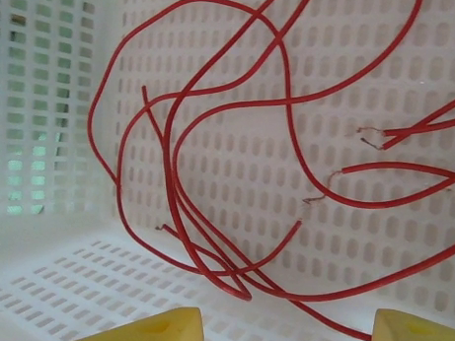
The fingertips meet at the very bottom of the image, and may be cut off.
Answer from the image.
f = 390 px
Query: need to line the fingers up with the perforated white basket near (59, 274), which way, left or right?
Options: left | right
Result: left
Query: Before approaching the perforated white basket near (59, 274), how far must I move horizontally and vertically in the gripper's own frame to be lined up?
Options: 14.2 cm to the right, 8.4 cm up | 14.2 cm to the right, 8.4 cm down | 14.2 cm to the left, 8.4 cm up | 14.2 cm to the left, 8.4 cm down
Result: 14.2 cm to the left, 8.4 cm down
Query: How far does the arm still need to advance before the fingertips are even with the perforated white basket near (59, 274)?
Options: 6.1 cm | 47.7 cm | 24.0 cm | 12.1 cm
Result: 12.1 cm
